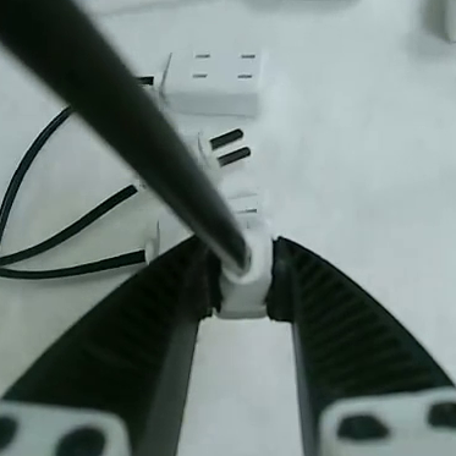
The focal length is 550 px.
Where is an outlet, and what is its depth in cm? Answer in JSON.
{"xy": [205, 81], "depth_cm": 25.4}
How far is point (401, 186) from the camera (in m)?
0.241
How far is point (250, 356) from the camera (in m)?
0.219
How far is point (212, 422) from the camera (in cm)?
21.1
